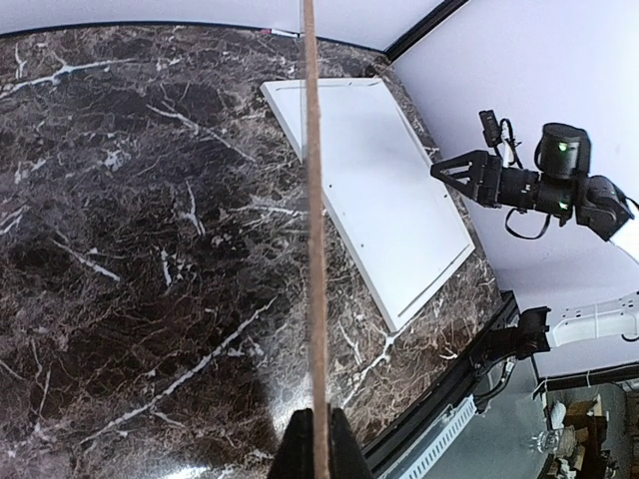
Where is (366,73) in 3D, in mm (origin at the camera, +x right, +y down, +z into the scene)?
(128, -381, 711)

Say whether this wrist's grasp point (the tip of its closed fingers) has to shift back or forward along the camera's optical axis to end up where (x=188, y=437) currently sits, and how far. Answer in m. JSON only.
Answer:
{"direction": "forward", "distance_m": 0.207}

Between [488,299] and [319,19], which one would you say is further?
[488,299]

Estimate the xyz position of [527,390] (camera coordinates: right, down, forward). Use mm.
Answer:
(561, 388, 706)

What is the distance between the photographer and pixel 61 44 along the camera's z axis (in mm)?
334

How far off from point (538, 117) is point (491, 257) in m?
0.378

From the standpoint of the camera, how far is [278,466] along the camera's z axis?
6.2 centimetres

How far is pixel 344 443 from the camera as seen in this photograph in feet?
0.230

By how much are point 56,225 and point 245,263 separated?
0.224 m

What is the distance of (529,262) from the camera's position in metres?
0.732

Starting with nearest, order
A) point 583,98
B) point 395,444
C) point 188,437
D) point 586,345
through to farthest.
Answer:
1. point 188,437
2. point 395,444
3. point 583,98
4. point 586,345

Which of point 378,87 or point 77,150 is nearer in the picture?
point 77,150

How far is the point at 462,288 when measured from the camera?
0.648m

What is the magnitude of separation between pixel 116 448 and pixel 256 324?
0.693 ft

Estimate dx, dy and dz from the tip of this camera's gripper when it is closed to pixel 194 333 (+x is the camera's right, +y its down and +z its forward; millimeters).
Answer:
(-127, 45, 250)

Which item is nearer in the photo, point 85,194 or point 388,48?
point 85,194

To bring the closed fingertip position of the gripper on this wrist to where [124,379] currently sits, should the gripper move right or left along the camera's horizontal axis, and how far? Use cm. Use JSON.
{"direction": "left", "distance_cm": 18.7}

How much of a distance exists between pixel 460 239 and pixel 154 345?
62.2cm

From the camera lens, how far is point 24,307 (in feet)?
0.814

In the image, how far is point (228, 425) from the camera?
1.073ft

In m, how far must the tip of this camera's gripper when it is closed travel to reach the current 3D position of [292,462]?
0.030

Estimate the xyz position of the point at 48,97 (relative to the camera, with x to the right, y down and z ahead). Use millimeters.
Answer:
(-325, -178, 312)

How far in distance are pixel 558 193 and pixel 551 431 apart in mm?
736

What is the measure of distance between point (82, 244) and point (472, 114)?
0.852m

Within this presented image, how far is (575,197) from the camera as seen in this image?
1.172ft

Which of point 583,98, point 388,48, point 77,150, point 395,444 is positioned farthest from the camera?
point 388,48

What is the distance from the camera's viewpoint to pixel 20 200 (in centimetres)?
27.1
